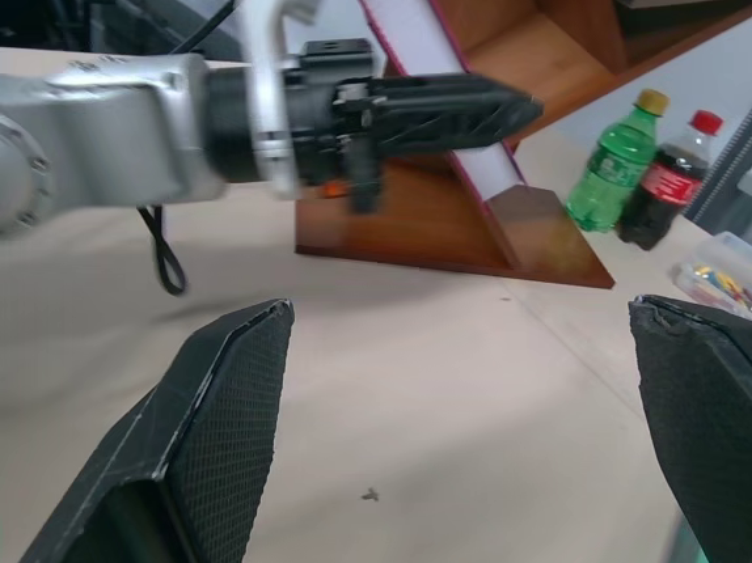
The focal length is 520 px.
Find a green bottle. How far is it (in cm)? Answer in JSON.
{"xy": [624, 153], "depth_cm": 51.3}
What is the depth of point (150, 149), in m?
0.216
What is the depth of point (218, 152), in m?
0.227
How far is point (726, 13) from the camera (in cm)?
34.5
